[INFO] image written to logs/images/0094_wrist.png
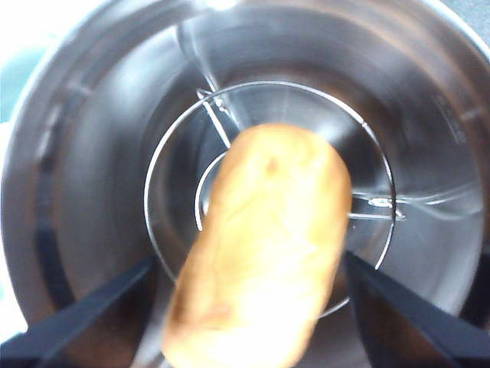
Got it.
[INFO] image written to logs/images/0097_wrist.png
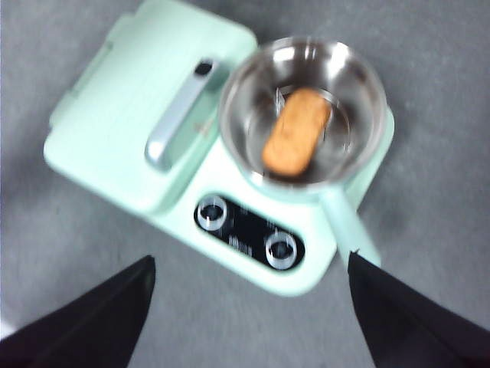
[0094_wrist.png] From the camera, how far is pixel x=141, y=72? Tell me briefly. Estimated at 12.5 centimeters.
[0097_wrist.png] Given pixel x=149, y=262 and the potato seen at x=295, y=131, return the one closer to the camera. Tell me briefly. That's pixel x=149, y=262.
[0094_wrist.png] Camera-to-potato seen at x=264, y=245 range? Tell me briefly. 10.3 centimeters, roughly.
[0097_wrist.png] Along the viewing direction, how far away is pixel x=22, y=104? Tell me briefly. Roughly 51.2 centimeters from the viewpoint.
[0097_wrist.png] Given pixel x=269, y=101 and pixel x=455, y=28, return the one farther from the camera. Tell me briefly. Pixel x=455, y=28 is the more distant one.
